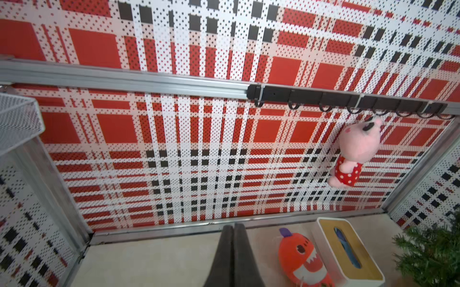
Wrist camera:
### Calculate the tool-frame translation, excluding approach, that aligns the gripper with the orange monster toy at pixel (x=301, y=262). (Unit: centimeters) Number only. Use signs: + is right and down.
(+17.8, +36.3)

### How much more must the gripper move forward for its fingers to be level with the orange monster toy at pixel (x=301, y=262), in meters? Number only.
0.179

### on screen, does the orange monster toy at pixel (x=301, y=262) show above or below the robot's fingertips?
below

